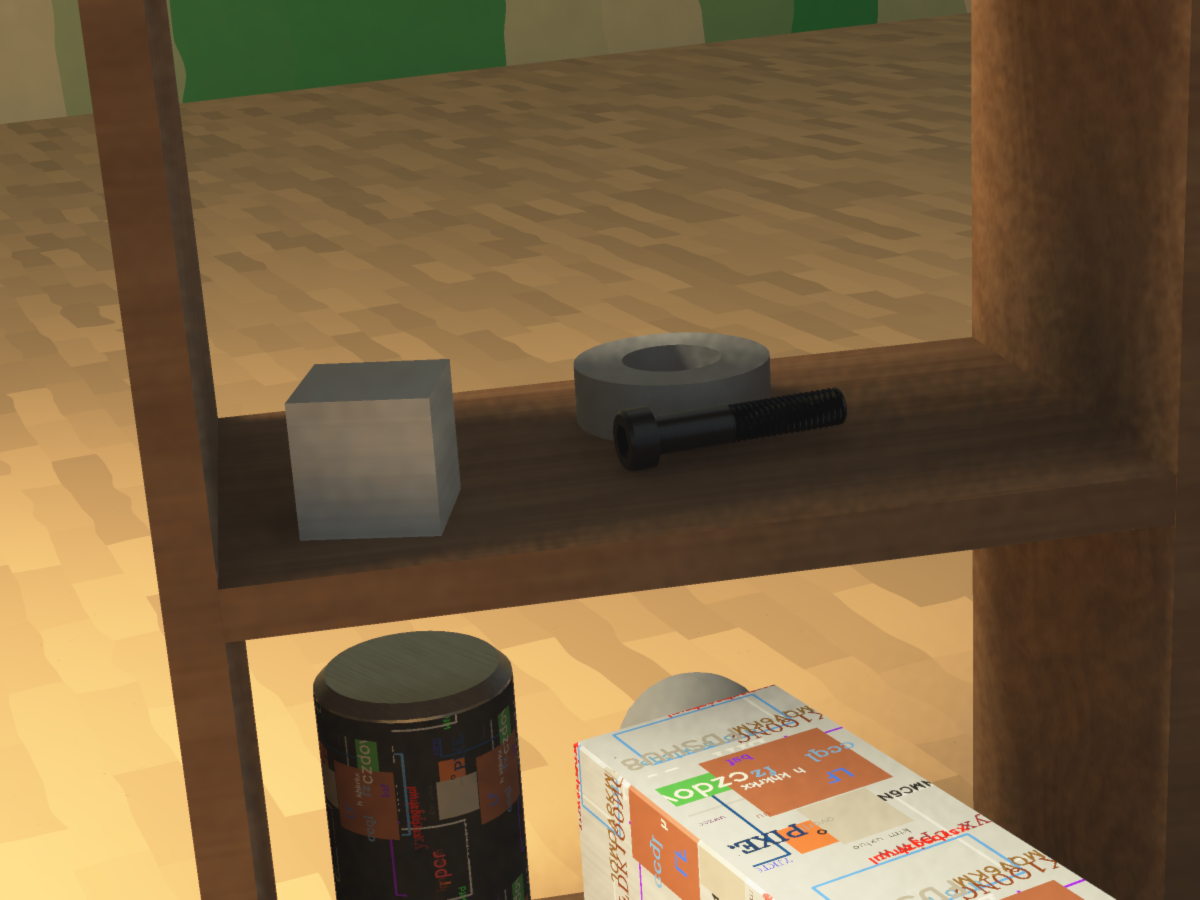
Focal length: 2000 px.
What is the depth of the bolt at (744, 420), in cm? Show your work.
Real size ≈ 7.2 cm
Edges: (614, 442), (845, 404)
Apparent size = √((845 - 614)² + (442 - 404)²) = 234 px
Depth = focal length · real size / apparent size = 2000 · 7.2 / 234 = 61.5 cm
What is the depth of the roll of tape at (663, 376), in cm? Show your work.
Real size ≈ 6.4 cm
Edges: (576, 400), (767, 349)
Apparent size = √((767 - 576)² + (400 - 349)²) = 198 px
Depth = focal length · real size / apparent size = 2000 · 6.4 / 198 = 64.6 cm
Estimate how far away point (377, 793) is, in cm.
64.0
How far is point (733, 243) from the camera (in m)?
1.896
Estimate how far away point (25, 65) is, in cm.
299.7
